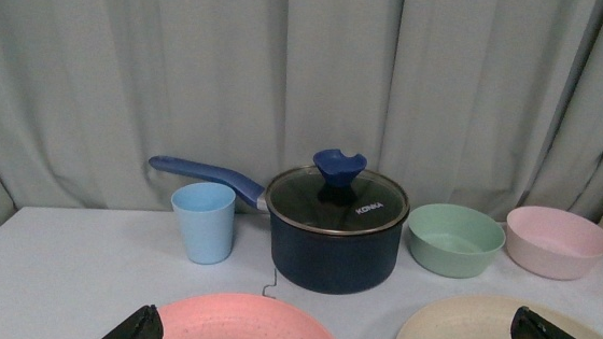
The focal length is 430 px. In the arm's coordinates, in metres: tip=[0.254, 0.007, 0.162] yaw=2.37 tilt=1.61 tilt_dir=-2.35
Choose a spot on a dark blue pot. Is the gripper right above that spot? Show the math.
Dark blue pot: pixel (334, 244)
Where the gripper would land: below the image
Gap right in the image ≈ 0.048 m
Gap up in the image ≈ 0.310 m
Image right, in the arm's axes = (cos(yaw), sin(yaw)) = (cos(2.37), sin(2.37)) = (-0.717, 0.697)
Image up, in the arm's axes = (-sin(yaw), cos(yaw)) = (-0.697, -0.717)
Move = gap right × image right + gap up × image up = 0.048 × (-0.717, 0.697) + 0.310 × (-0.697, -0.717) = (-0.250, -0.189) m
Target = tip + move = (0.254, 0.007) + (-0.250, -0.189) = (0.004, -0.182) m
Length of the move = √((-0.250)² + (-0.189)²) = 0.313 m
Lined up (within 0.02 m)? 0.313 ≥ 0.02, so no
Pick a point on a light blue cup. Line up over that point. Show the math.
Light blue cup: pixel (206, 223)
Where the gripper would land: below the image
Gap right in the image ≈ -0.095 m
Gap up in the image ≈ 0.362 m
Image right, in the arm's axes = (cos(yaw), sin(yaw)) = (cos(2.37), sin(2.37)) = (-0.717, 0.697)
Image up, in the arm's axes = (-sin(yaw), cos(yaw)) = (-0.697, -0.717)
Move = gap right × image right + gap up × image up = -0.095 × (-0.717, 0.697) + 0.362 × (-0.697, -0.717) = (-0.184, -0.326) m
Target = tip + move = (0.254, 0.007) + (-0.184, -0.326) = (0.070, -0.319) m
Length of the move = √((-0.184)² + (-0.326)²) = 0.374 m
Already lined up (within 0.02 m)? 0.374 ≥ 0.02, so no
